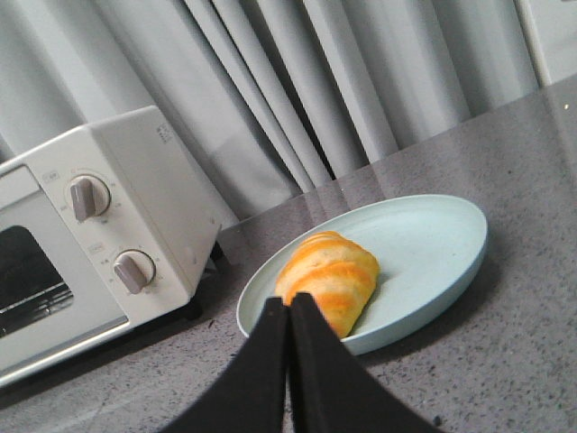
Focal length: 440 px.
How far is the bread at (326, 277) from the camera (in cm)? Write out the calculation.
Physical size ≈ 6.7 cm
Opposite edges: (291, 255), (367, 303)
Apparent size = √((367 - 291)² + (303 - 255)²) = 90 px
Depth = focal length · physical size / apparent size = 440 · 6.7 / 90 = 32.8 cm
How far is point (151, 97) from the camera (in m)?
0.671
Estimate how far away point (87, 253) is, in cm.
39.3
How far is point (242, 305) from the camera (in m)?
0.357
